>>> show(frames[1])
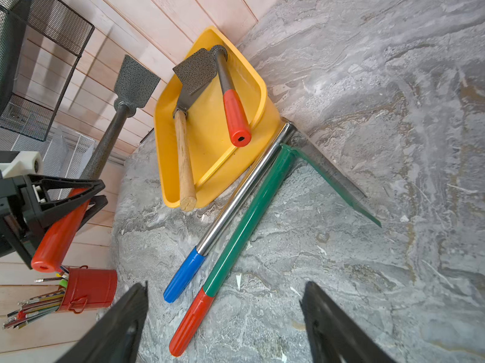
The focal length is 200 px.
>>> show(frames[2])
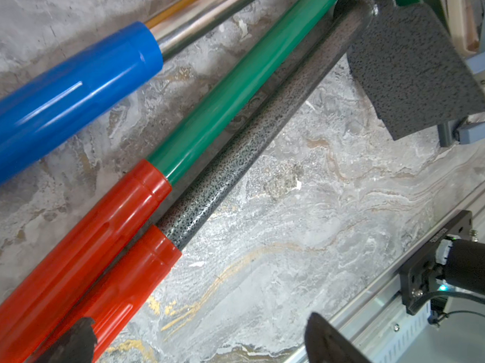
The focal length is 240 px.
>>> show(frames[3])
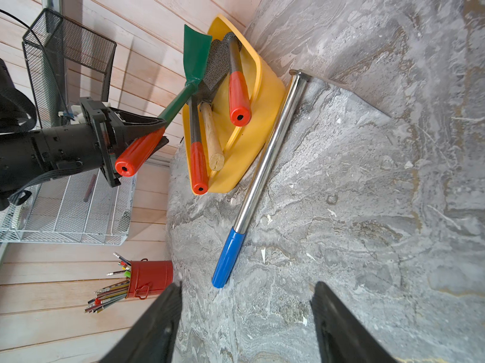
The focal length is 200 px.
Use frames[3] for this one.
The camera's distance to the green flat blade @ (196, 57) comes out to 44.7 centimeters.
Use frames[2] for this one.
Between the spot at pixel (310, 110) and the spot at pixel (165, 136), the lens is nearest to the spot at pixel (165, 136).
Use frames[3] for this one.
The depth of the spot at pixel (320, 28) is 28.9 centimeters.
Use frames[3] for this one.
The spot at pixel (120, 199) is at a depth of 72.5 centimeters.
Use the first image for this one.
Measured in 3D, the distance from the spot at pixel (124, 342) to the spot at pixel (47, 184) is 24.1 centimeters.
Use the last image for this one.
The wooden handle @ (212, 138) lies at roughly 33.6 centimeters from the camera.
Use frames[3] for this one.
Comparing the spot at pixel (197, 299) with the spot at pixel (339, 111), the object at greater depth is the spot at pixel (197, 299).
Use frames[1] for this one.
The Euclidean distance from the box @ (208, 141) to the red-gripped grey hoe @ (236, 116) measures 20.4 centimeters.
